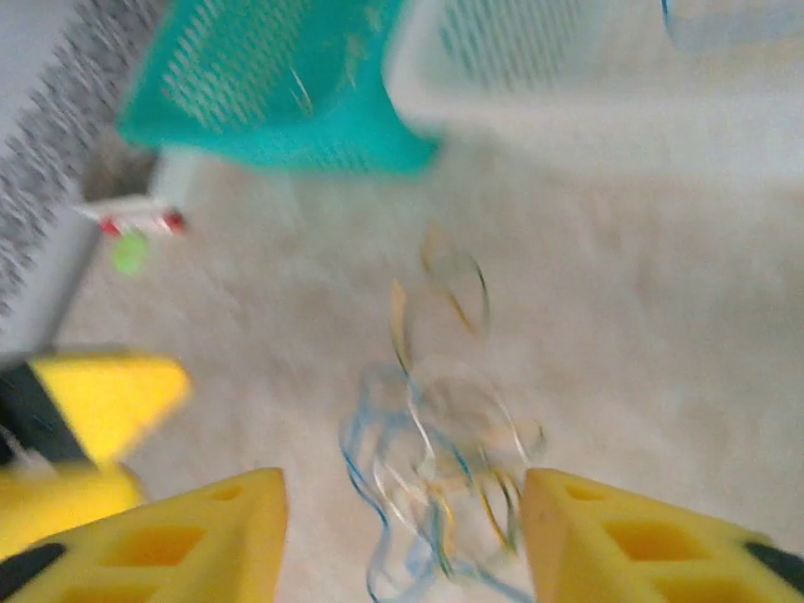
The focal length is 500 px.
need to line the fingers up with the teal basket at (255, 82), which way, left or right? left
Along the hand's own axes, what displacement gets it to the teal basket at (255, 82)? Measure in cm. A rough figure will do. left 13 centimeters / up 6 centimeters / forward 41 centimeters
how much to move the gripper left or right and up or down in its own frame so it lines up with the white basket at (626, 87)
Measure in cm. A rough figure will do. right 7 centimeters / up 7 centimeters
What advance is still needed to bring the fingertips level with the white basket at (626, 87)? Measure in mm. 92 millimeters
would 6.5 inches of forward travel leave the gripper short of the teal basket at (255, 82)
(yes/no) yes
